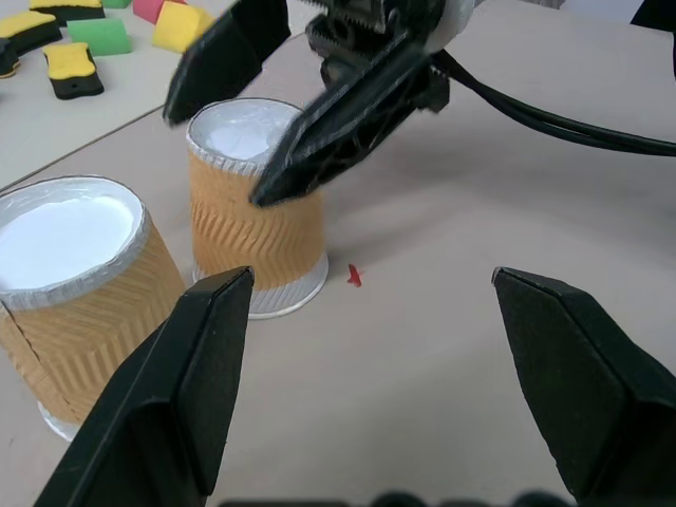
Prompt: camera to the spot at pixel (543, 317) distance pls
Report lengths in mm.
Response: 82 mm

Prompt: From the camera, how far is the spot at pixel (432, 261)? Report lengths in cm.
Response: 25.4 cm

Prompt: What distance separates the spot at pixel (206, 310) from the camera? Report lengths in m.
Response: 0.074 m

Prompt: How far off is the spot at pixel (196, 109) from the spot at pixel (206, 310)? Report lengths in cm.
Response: 14.0 cm

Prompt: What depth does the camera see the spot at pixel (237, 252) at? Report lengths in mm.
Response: 194 mm

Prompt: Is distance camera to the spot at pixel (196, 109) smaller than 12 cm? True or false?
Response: false

